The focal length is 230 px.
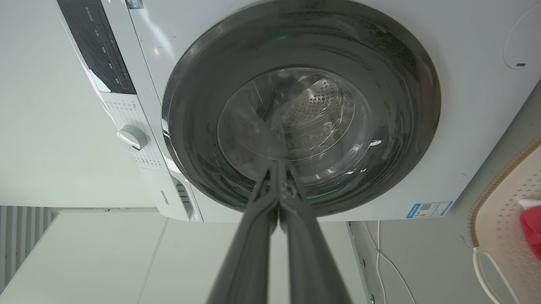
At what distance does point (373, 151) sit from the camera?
459mm

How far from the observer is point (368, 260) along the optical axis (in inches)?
48.75

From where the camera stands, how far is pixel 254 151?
510 mm

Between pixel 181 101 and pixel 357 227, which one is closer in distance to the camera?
pixel 181 101

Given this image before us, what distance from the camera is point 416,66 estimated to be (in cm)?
33.0

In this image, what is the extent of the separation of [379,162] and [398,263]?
754 mm

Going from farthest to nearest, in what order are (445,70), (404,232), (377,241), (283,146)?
(377,241), (404,232), (283,146), (445,70)

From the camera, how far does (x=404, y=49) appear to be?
1.033 feet

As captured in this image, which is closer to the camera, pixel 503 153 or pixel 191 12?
pixel 191 12

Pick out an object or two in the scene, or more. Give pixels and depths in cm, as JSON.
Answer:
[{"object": "basket", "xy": [509, 206], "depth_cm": 38.8}]

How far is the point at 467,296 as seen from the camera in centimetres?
58.3

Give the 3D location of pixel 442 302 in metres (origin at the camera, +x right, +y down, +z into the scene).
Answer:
(0.550, 0.483, 0.682)

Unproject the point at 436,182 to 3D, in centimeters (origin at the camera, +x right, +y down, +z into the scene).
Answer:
(41.5, 7.7, 55.0)

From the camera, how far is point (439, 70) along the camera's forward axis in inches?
15.12

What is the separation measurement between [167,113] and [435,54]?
45.8 cm

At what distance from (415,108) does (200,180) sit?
1.419 ft

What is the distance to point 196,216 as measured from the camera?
0.607 m

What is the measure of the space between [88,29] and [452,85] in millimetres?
647
